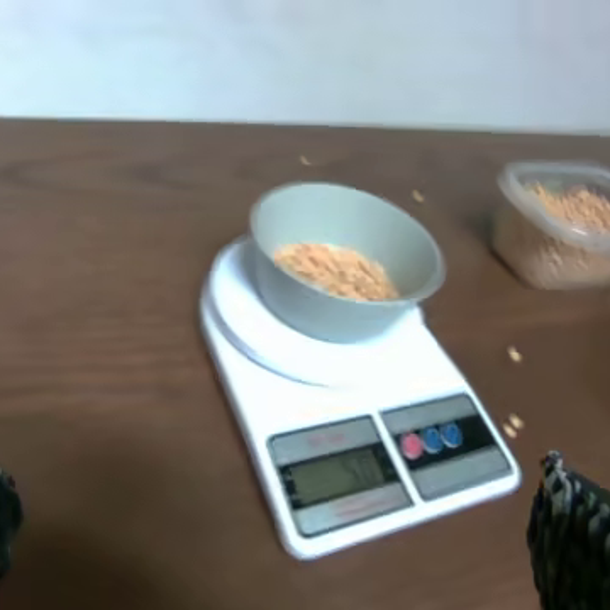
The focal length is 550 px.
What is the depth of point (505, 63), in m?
0.697
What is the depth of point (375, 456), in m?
0.302
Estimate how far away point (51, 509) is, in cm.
26.0
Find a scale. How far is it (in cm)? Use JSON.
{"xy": [378, 448], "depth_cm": 30.6}
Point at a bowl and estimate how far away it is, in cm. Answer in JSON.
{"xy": [310, 212], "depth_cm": 37.5}
